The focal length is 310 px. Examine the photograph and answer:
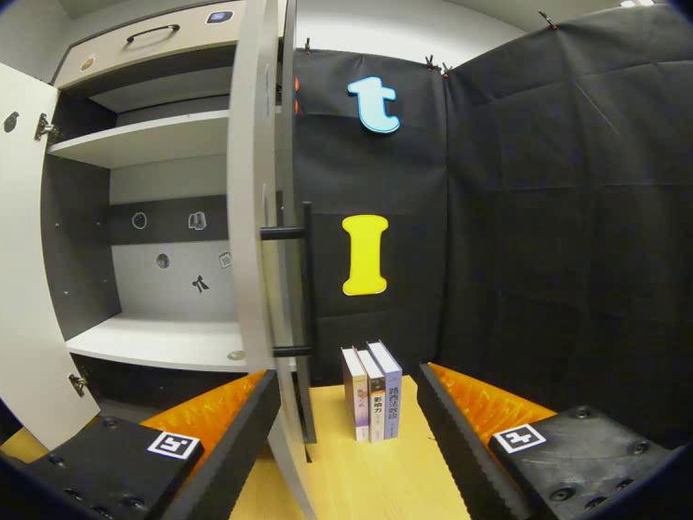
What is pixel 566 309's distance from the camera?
0.718 m

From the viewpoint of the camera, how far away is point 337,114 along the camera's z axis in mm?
1031

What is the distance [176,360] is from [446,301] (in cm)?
101.8

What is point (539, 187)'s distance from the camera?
783 mm

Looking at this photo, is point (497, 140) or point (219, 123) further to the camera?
point (497, 140)

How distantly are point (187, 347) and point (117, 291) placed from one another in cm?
36.9

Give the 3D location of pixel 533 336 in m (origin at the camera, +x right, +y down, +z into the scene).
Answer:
(0.615, 0.297, 0.824)

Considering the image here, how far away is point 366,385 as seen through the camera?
58.7cm

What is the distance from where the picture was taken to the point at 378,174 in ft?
3.550

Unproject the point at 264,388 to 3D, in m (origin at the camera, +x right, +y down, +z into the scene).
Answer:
(-0.038, 0.069, 0.125)

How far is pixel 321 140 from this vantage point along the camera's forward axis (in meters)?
1.026

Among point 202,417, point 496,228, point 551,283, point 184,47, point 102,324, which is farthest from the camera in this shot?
point 496,228

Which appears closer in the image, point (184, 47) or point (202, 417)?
point (202, 417)

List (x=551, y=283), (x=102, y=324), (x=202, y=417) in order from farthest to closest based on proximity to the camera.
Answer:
(x=551, y=283), (x=102, y=324), (x=202, y=417)

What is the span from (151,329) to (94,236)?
0.990ft

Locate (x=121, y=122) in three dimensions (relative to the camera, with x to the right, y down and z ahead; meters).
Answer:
(-0.621, -0.414, 0.565)

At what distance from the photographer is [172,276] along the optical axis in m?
0.681

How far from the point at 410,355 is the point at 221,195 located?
100.7 cm

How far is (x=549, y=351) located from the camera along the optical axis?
762mm

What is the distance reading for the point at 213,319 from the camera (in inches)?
26.35

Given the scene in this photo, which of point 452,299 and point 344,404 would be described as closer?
point 344,404

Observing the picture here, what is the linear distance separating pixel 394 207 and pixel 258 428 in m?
1.070

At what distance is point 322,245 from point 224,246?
0.429 m
